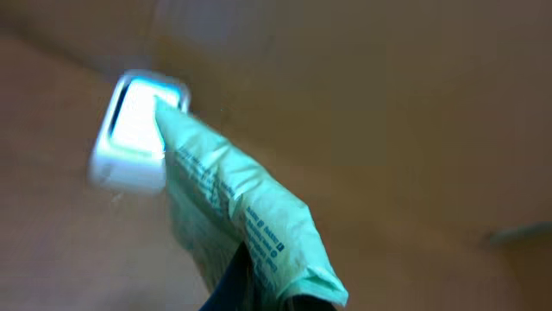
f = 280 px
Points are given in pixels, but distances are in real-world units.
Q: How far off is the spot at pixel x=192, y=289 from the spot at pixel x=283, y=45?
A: 32.4 cm.
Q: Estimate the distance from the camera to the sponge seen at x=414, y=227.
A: Not in this picture.
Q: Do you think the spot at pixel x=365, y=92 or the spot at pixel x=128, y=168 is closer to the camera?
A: The spot at pixel x=128, y=168.
